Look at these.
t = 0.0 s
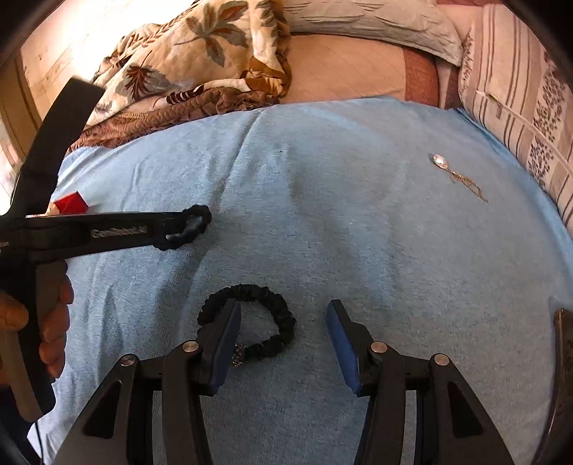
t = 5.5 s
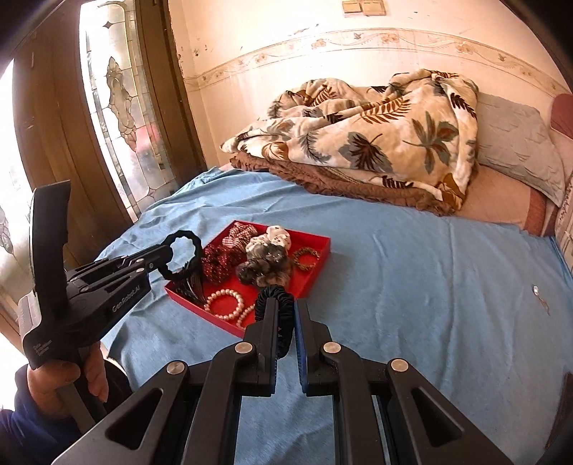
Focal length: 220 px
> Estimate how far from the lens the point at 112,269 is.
The point at 112,269 sits about 17.0 cm away.
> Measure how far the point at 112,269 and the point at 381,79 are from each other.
94.6 cm or so.
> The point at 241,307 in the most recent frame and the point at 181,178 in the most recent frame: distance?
It's about 111.9 cm.
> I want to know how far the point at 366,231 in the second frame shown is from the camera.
Maybe 46.6 cm.
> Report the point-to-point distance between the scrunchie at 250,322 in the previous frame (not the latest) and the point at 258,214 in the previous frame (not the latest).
8.8 cm or so.
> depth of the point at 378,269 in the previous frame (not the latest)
I'd say 13.3 cm.
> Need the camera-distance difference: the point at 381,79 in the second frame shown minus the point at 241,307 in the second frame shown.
Roughly 24.0 cm farther from the camera.
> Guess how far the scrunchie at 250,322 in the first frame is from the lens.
12.6 cm.
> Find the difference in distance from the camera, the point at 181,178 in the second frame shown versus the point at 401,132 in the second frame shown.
Something like 75.0 cm.
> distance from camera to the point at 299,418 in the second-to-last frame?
Maybe 8.8 cm.
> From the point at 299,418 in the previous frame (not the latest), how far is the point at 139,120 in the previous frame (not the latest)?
The distance is about 57.4 cm.
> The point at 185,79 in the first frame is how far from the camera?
Roughly 30.2 cm.
